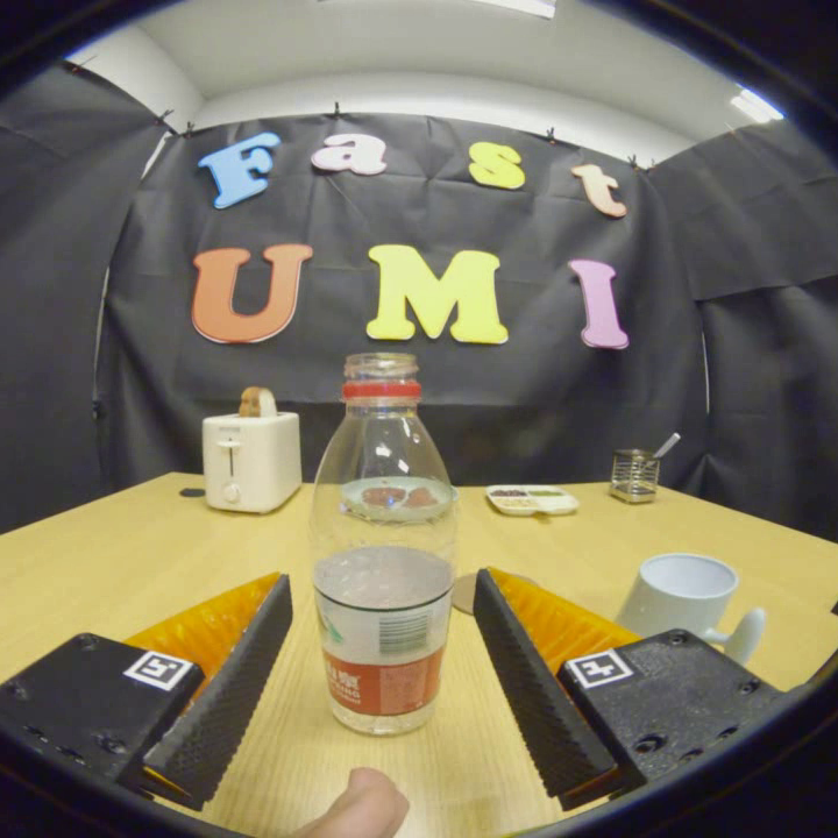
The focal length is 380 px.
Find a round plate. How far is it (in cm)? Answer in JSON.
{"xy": [367, 510], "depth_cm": 14.0}
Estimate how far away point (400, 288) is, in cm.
88.9
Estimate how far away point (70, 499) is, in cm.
70.7
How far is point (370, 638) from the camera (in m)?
0.14
